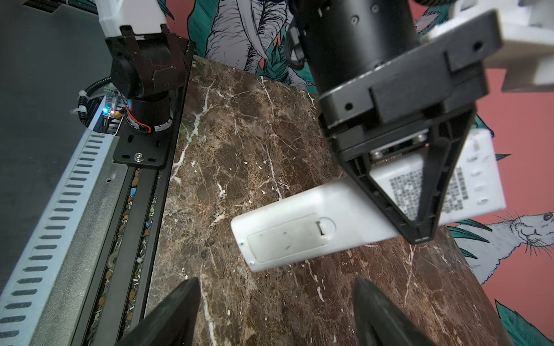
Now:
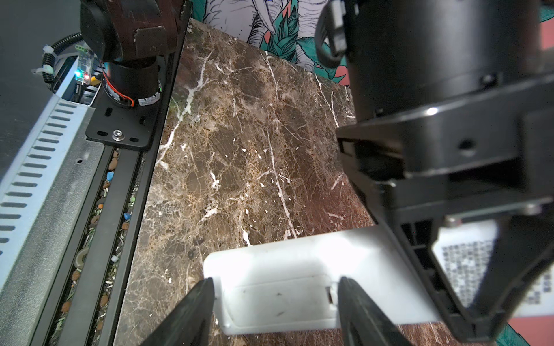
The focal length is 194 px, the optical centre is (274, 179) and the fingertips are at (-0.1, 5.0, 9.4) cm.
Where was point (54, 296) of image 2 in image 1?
[92, 292]
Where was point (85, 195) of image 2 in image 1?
[114, 208]
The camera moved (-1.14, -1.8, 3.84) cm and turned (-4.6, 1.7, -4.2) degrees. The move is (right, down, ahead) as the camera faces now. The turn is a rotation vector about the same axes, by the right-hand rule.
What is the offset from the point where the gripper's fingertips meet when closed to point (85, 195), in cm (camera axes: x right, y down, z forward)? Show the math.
Same point in image 1: (114, 208)
Lens distortion: small
With the camera's turn undone = (114, 208) rotated by (4.6, -1.7, 4.2) degrees = (104, 181)
Shift in x = 104 - 85 = 19 px
Pixels from centre = 104 - 274 = -170 px
Depth = (focal length * move right - pixels from centre * move ahead) / shift = (194 * (-1.14) - (-170) * 3.84) / 19 = (-221.16 - (-652.8)) / 19 = 431.64 / 19 = 22.7 cm
Right of the camera ≈ -22.2 cm
Down from the camera ≈ 1.7 cm
From the fingertips = (right, down, depth) - fingertips = (-22.2, 1.7, 22.7) - (-0.1, 5.0, 9.4) = (-22.1, -3.3, 13.3) cm
Would closing now pinch that exact spot? no
